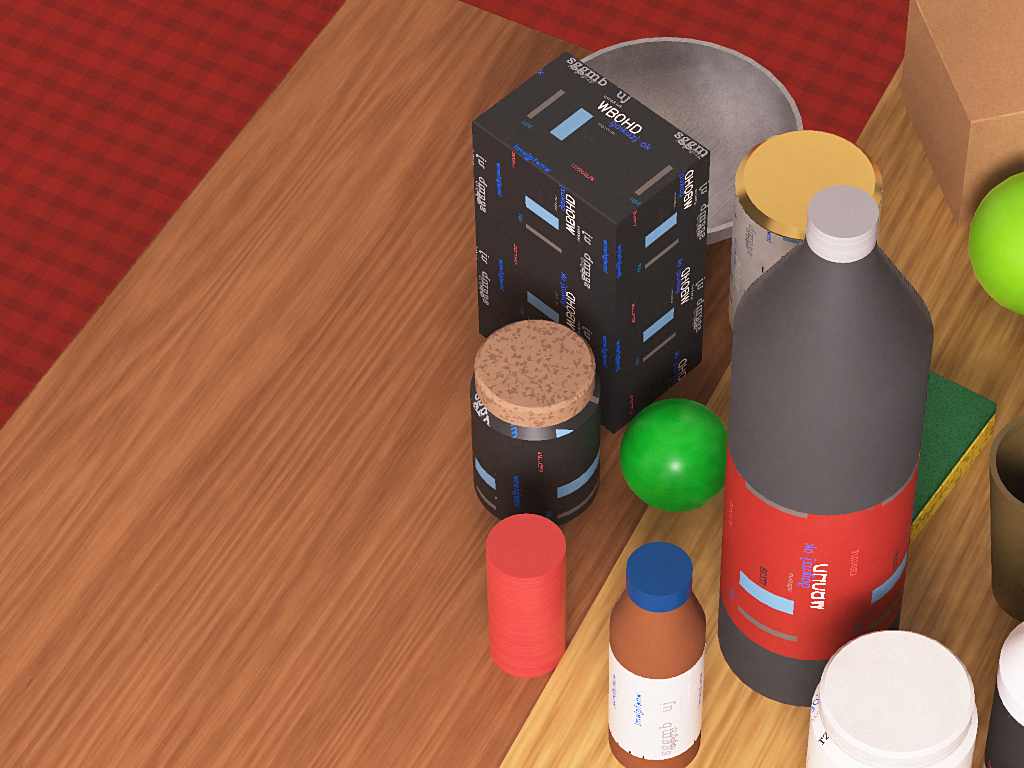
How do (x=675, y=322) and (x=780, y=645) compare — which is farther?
(x=675, y=322)

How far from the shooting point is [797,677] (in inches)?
67.71

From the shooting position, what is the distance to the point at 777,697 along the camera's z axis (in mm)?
1738

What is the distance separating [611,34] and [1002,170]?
1.446m

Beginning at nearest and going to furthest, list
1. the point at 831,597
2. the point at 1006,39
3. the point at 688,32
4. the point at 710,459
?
the point at 831,597
the point at 710,459
the point at 1006,39
the point at 688,32

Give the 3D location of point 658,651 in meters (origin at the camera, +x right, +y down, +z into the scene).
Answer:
(0.067, 0.121, 1.636)

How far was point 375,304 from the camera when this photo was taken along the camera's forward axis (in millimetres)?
1905

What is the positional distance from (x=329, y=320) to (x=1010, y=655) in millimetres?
445

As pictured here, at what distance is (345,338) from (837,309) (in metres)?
0.418

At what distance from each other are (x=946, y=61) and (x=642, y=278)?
0.234 metres

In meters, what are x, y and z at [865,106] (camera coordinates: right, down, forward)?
(0.320, -0.251, 3.260)

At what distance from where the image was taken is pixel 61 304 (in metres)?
3.128

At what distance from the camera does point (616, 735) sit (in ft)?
5.595

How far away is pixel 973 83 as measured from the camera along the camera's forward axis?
188.0 centimetres

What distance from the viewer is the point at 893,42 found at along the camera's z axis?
10.857 feet

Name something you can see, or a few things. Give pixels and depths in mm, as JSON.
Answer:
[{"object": "bottle", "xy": [820, 450], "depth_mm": 1581}, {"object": "box", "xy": [594, 228], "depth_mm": 1737}]

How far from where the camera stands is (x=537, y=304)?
5.987 feet
